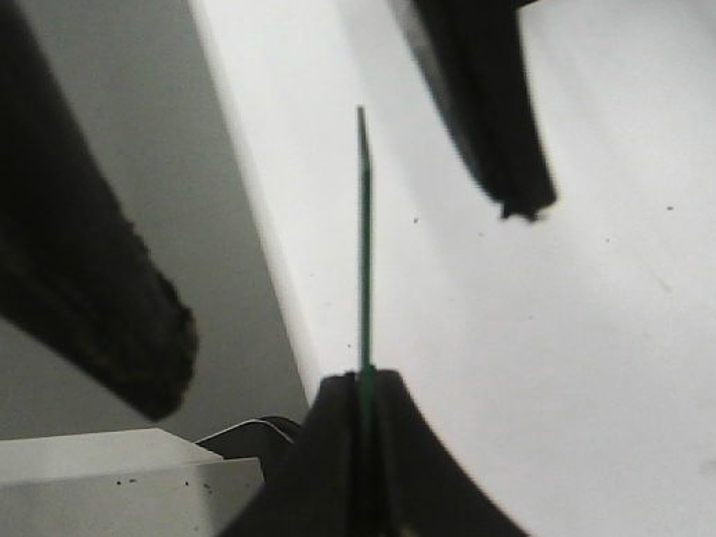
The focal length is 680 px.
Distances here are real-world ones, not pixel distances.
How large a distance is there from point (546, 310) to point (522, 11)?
14.1 centimetres

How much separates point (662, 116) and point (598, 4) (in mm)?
64

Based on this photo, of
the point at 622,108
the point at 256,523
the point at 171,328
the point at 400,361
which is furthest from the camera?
the point at 622,108

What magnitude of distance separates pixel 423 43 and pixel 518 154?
1.9cm

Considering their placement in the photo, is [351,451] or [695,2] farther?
[695,2]

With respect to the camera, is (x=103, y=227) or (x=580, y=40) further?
(x=580, y=40)

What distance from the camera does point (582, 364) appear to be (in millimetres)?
230

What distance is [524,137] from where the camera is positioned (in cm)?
8.9

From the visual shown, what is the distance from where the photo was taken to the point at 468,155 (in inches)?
3.86

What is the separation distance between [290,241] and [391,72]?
0.091 metres

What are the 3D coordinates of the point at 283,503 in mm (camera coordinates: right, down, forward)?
(-8, 26, 77)

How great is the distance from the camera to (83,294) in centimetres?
8.6

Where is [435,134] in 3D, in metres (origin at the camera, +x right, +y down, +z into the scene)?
(0.032, -0.055, 0.280)

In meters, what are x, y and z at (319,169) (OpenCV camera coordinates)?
(-0.016, -0.041, 0.283)

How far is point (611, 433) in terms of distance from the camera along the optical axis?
0.220m

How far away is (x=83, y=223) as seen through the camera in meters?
0.086

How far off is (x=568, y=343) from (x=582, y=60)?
124mm

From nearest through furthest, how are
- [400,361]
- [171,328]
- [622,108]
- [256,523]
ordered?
[256,523] < [171,328] < [400,361] < [622,108]

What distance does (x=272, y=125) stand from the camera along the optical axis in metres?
0.297

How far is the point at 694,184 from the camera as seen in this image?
9.83 inches

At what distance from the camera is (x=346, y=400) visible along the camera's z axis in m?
0.101

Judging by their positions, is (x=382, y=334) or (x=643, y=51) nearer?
(x=382, y=334)

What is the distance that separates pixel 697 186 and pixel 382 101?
12.7 cm
